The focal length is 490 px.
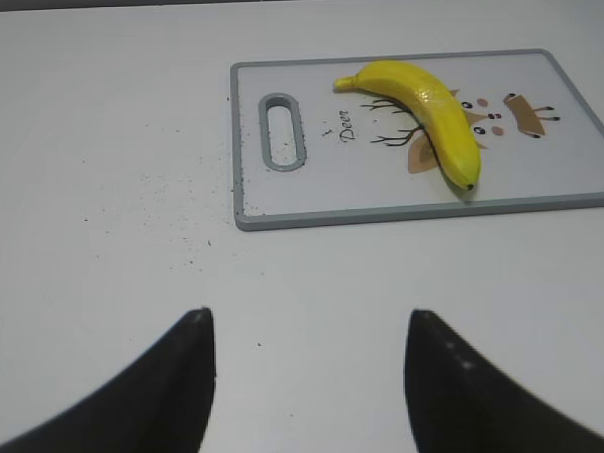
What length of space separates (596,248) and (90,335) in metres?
0.392

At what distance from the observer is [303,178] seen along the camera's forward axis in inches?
17.54

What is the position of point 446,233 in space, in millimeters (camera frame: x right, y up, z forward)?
(120, -6, 410)

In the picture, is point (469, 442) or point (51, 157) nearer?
point (469, 442)

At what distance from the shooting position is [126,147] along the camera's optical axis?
0.479m

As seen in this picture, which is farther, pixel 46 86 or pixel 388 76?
pixel 46 86

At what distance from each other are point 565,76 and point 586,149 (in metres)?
0.108

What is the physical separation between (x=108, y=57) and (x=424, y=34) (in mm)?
371

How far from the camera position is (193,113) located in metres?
0.508

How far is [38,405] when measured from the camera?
32.9 centimetres

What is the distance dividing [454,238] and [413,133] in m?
0.123

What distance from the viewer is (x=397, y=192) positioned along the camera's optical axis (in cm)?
43.3

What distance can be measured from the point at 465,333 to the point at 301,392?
4.86 inches

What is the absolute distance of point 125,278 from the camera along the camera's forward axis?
387 millimetres

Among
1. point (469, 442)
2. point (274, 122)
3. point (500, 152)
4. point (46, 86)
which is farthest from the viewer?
point (46, 86)

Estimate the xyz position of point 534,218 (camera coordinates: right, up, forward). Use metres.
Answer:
(0.195, 0.007, 0.418)

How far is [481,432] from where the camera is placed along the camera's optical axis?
0.248 ft

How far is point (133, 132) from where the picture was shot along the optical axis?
1.613 feet

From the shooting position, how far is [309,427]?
31.8cm

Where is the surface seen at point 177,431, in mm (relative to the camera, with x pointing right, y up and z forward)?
(-23, -37, 91)

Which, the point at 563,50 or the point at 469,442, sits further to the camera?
the point at 563,50

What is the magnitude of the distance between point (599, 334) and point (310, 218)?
0.744ft

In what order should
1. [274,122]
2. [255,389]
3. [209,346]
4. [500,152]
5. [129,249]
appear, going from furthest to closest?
[274,122] > [500,152] > [129,249] > [255,389] > [209,346]
